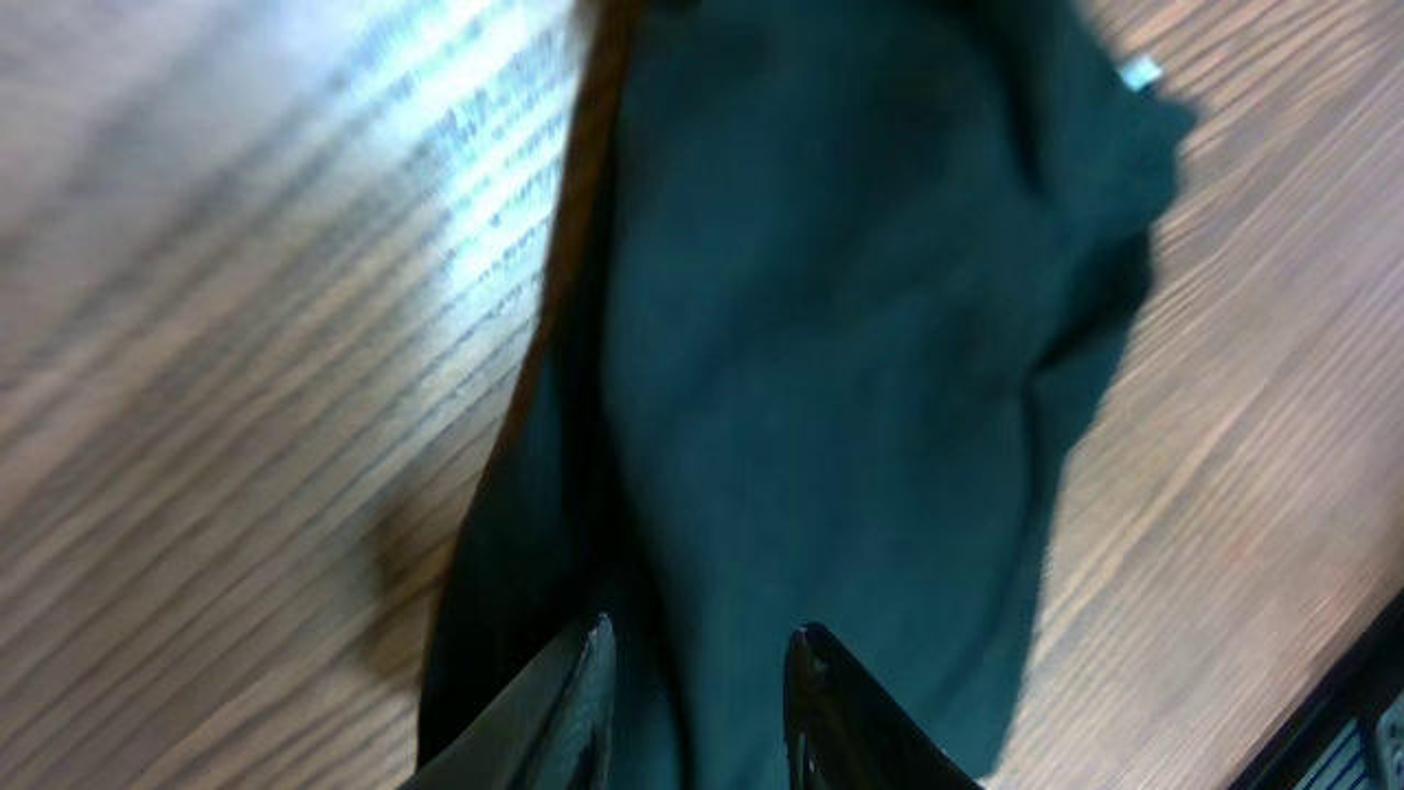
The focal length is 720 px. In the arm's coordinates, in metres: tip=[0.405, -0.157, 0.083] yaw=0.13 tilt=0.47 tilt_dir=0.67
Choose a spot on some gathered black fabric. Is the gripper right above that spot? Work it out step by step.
Gathered black fabric: pixel (845, 321)
Spot straight below the gripper: (553, 457)
Error right in the image: about 0.085 m
Error up in the image: about 0.030 m
Image right, in the arm's axes = (cos(yaw), sin(yaw)) = (cos(0.13), sin(0.13)) = (0.992, 0.130)
Image up, in the arm's axes = (-sin(yaw), cos(yaw)) = (-0.130, 0.992)
Move = error right * image right + error up * image up = 0.085 * (0.992, 0.130) + 0.030 * (-0.130, 0.992) = (0.080, 0.041) m
Goal = tip + move = (0.405, -0.157) + (0.080, 0.041) = (0.485, -0.116) m
Length of the move = sqrt(0.080^2 + 0.041^2) = 0.090 m
Lined up (within 0.02 m)? 0.090 >= 0.02, so no
